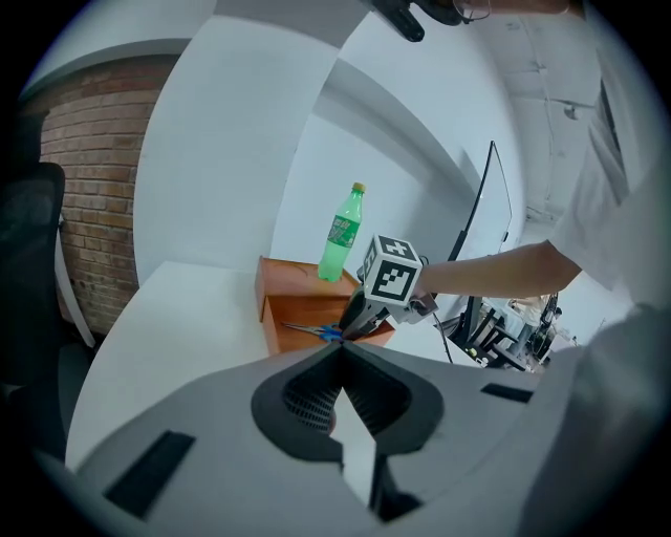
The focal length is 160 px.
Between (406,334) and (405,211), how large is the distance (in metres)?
0.667

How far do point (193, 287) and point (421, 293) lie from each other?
45.6 cm

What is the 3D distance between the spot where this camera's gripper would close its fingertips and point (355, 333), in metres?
0.170

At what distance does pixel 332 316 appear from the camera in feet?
1.187

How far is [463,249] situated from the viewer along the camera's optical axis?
28.73 inches

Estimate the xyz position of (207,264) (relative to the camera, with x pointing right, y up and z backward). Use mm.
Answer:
(-354, 7, -358)

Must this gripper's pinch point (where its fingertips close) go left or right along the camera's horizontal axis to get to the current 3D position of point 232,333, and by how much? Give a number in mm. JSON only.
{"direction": "left", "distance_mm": 186}

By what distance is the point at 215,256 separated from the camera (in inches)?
14.25

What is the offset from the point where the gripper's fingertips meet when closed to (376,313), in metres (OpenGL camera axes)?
(0.052, -0.017, -0.123)

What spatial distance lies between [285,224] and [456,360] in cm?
72.1

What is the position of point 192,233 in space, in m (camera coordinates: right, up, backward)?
(-0.368, 0.087, -0.313)

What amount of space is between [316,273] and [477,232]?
97.5cm

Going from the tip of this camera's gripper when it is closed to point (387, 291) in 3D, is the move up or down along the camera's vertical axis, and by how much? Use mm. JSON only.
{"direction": "up", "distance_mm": 22}

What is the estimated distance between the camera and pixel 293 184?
1.722 ft

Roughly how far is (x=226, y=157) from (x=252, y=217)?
6.31 inches

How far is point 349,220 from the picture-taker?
1.093 ft

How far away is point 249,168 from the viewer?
12.36 inches

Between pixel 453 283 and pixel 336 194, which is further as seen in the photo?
pixel 336 194

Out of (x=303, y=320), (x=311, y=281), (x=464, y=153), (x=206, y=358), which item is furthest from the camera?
(x=464, y=153)

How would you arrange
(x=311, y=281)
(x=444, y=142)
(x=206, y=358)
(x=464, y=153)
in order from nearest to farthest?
1. (x=206, y=358)
2. (x=311, y=281)
3. (x=444, y=142)
4. (x=464, y=153)

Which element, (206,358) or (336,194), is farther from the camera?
(336,194)

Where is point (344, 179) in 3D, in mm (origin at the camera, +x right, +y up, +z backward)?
(28, 358, -596)

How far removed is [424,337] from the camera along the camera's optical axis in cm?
40.6

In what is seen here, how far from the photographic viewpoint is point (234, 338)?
22.0cm

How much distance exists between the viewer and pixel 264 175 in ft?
1.107

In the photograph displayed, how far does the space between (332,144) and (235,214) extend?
1.460 feet

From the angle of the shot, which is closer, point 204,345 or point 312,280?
point 204,345
